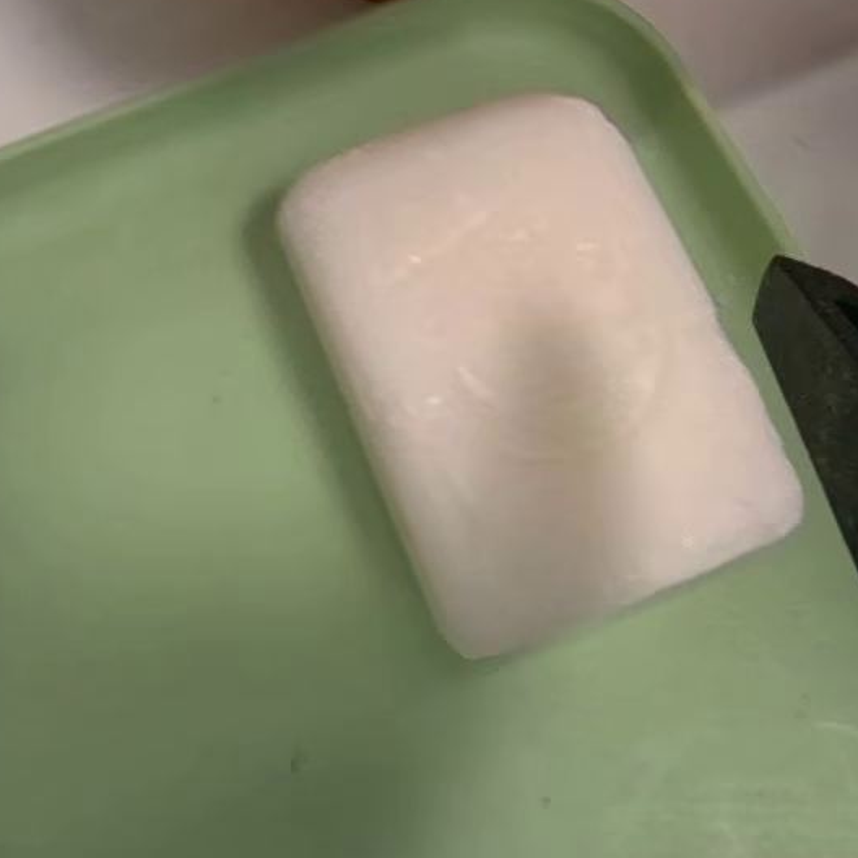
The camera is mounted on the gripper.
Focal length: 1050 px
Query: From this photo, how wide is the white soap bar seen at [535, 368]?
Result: Approximately 2.5 inches.
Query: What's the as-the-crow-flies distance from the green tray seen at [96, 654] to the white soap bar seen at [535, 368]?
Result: Close to 3.5 inches.
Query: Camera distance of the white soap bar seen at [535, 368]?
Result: Around 6.5 inches.
